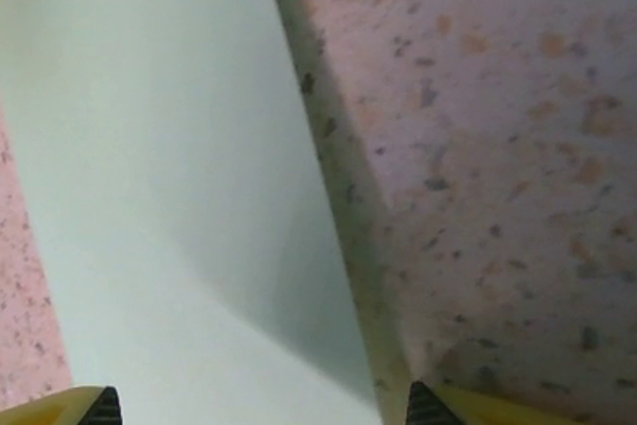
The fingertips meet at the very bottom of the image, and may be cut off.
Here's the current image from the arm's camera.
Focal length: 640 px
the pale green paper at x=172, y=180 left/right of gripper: left
